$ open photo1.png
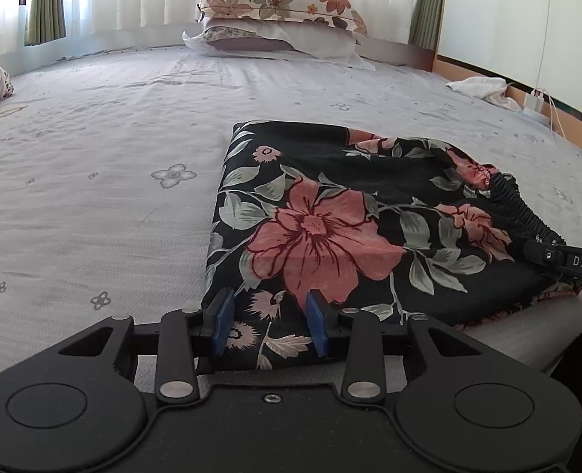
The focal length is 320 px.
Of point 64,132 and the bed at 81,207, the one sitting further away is point 64,132.
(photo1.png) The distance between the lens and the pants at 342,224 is 21.4 cm.
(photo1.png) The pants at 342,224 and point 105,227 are 17.5 cm apart.
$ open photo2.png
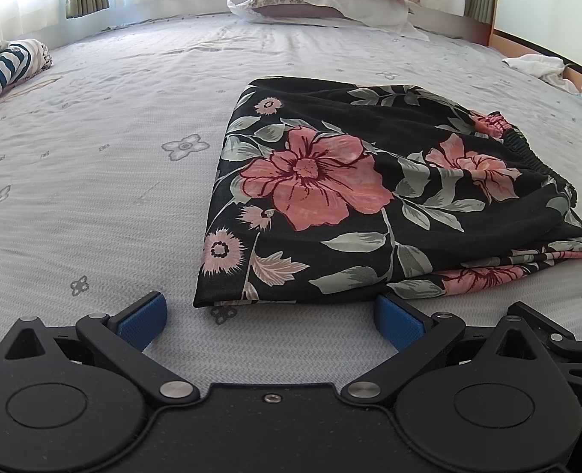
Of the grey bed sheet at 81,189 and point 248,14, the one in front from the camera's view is the grey bed sheet at 81,189.
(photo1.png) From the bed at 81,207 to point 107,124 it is 23.5 cm.
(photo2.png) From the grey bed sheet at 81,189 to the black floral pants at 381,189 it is 23.0 cm.
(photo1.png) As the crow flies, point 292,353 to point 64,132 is 45.5 cm.
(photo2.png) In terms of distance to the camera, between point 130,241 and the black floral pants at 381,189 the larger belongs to the black floral pants at 381,189.
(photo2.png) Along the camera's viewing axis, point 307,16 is 102.7 cm out.
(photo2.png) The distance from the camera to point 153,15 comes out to 134.0 cm.
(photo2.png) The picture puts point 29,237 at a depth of 17.2 cm.
